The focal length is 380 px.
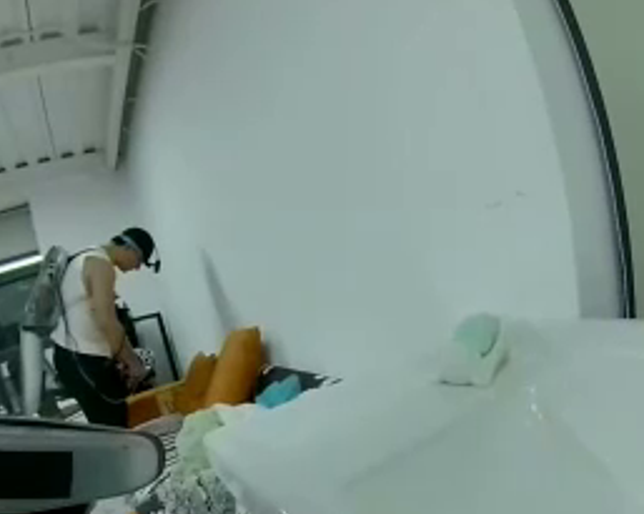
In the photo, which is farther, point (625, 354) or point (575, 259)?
point (575, 259)

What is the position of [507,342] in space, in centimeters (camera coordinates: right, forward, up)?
(28.3, 53.6, -11.7)

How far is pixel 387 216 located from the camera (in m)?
0.821

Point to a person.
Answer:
(103,304)

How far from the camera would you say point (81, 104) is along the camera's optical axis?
2.991 meters

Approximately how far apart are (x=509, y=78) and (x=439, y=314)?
1.392ft

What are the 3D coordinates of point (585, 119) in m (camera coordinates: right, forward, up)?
(0.426, 0.579, 0.251)

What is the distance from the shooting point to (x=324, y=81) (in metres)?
0.931

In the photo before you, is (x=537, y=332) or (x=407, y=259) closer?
(x=537, y=332)

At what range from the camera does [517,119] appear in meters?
0.554

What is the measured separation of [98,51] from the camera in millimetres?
2338

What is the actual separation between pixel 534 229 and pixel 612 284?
187mm

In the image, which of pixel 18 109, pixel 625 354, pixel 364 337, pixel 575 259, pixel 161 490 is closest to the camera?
pixel 625 354

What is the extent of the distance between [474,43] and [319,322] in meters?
0.784

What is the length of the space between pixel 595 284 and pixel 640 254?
0.139 metres

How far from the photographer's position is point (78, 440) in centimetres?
12.9

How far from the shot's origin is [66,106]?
115.02 inches

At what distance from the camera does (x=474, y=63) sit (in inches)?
23.55
